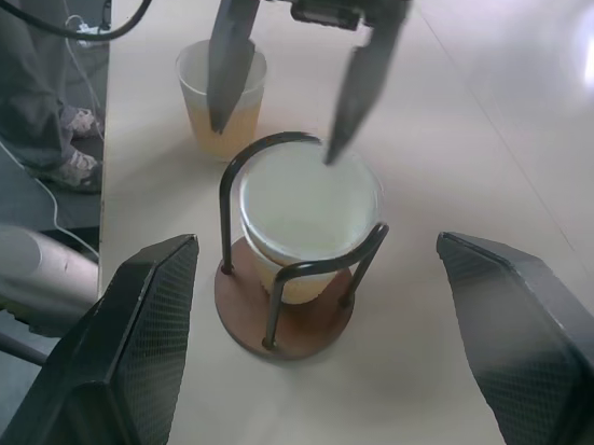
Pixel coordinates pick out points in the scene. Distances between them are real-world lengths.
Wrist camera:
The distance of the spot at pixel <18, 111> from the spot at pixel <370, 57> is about 42.3 inches.
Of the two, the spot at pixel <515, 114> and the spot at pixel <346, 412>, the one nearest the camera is the spot at pixel <346, 412>.
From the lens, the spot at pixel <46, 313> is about 16.9 inches away.
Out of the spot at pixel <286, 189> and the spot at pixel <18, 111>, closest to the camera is the spot at pixel <286, 189>.
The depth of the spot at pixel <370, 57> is 7.3 inches.
